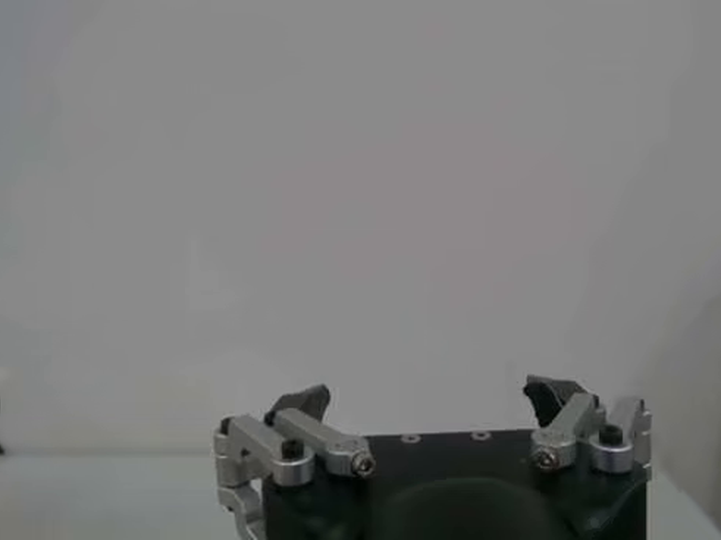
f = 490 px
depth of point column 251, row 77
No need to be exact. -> Approximately 49 cm
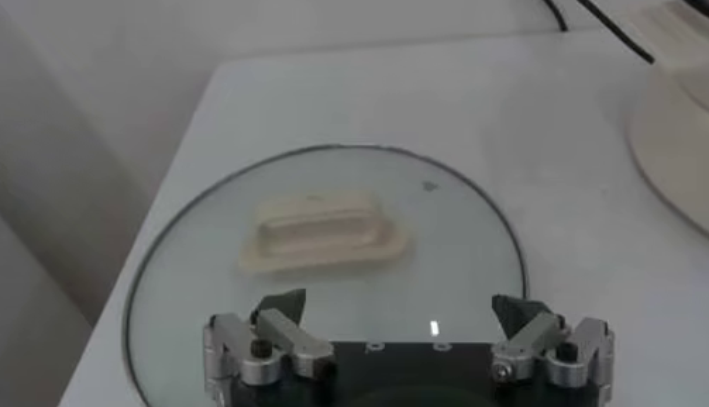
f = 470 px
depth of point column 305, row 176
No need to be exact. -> Approximately 41 cm
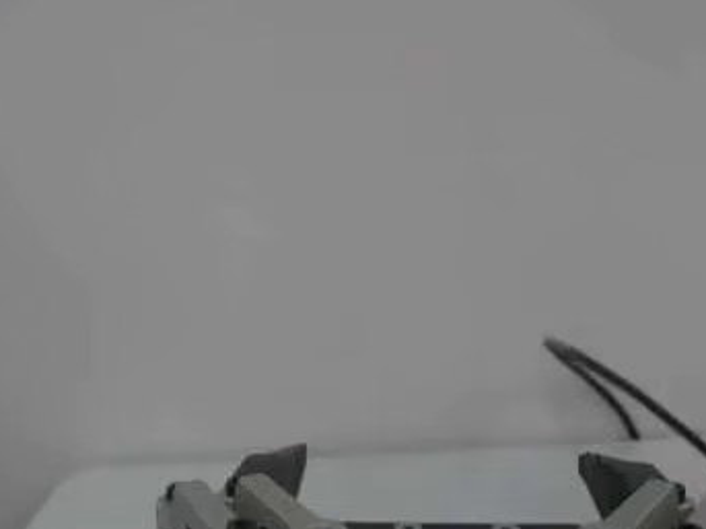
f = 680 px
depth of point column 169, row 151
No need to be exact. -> Approximately 47 cm
